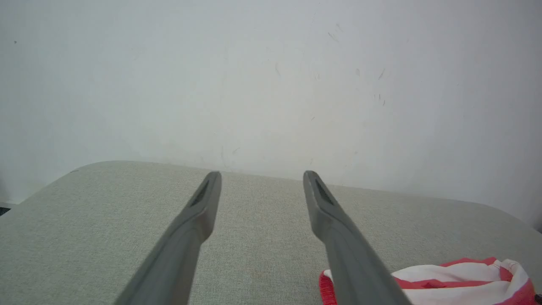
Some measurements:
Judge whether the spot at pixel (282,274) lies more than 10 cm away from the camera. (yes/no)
yes

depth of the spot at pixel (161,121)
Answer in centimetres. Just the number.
55.9

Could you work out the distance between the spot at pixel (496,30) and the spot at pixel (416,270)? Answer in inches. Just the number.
25.3

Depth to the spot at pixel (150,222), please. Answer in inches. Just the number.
11.4

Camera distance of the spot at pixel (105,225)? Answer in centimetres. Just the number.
27.6

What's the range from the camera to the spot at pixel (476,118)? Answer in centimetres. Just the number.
57.9

